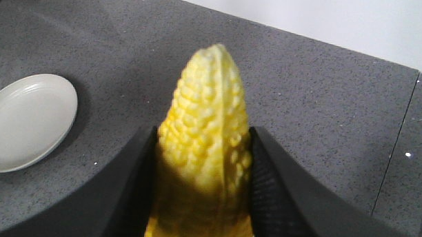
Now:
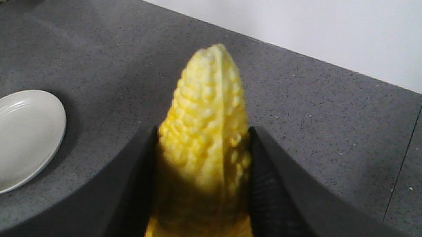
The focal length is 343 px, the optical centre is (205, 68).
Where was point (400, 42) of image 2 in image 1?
[396, 18]
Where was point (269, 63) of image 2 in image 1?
[271, 45]
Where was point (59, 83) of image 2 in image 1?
[69, 68]
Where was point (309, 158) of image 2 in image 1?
[311, 130]
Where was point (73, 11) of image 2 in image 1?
[79, 1]
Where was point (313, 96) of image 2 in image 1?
[314, 74]
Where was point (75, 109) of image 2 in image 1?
[85, 91]
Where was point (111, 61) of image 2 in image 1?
[118, 47]
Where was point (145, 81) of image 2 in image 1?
[152, 64]
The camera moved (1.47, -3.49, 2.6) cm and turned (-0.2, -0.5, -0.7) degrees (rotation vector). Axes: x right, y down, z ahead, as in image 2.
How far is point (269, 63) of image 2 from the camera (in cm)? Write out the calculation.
In image 1: (271, 45)
Lens distortion: small
Without the rotation = (271, 45) rotated by (0.2, 0.5, 0.7) degrees = (274, 45)
Disparity in y = 45 - 63 = -18 px
Pixels from centre = 45 - 68 = -23 px
Depth = (focal length * move down - pixels from centre * move ahead) / disparity = (343 * (-3.49) - (-23) * 2.6) / (-18) = (-1197.07 - (-59.8)) / (-18) = -1137.27 / (-18) = 63.2 cm
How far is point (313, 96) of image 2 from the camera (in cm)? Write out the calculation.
In image 1: (314, 74)
Lens distortion: small
Without the rotation = (314, 74) rotated by (0.2, 0.5, 0.7) degrees = (317, 74)
Disparity in y = 74 - 96 = -22 px
Pixels from centre = 74 - 68 = 6 px
Depth = (focal length * move down - pixels from centre * move ahead) / disparity = (343 * (-3.49) - 6 * 2.6) / (-22) = (-1197.07 - 15.6) / (-22) = -1212.67 / (-22) = 55.1 cm
